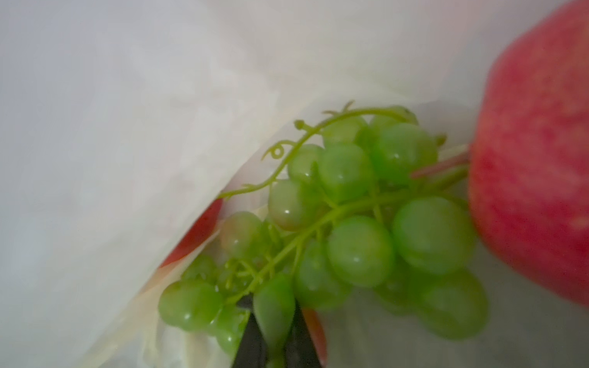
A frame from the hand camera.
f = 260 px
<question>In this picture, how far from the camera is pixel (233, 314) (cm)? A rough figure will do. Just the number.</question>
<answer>12</answer>
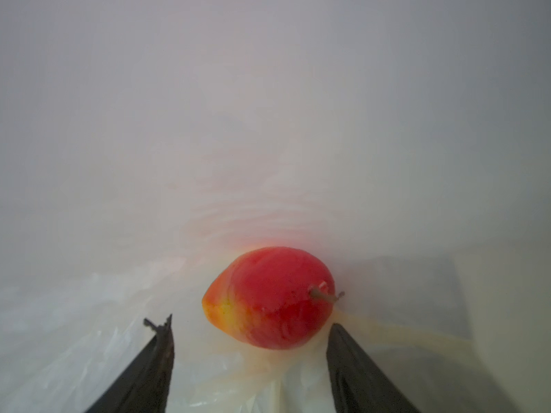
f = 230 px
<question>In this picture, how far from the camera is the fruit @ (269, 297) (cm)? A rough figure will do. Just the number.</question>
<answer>11</answer>
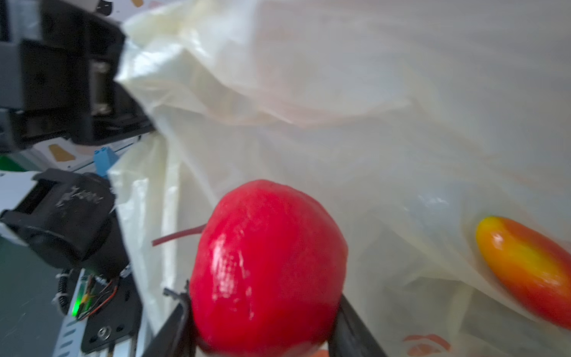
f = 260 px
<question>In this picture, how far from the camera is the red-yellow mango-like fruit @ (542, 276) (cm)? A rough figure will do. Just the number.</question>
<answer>19</answer>
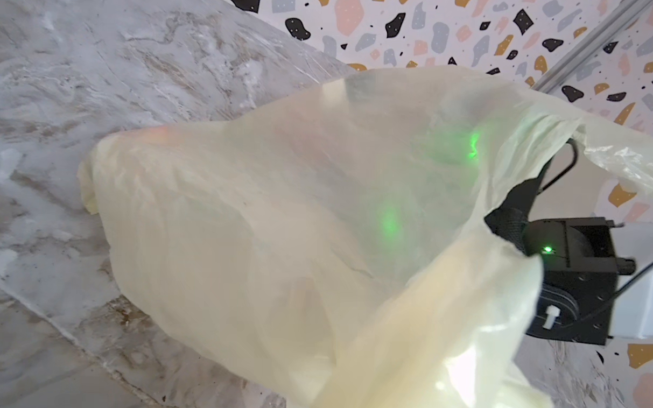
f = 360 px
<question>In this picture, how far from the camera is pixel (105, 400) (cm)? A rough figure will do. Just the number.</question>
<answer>21</answer>
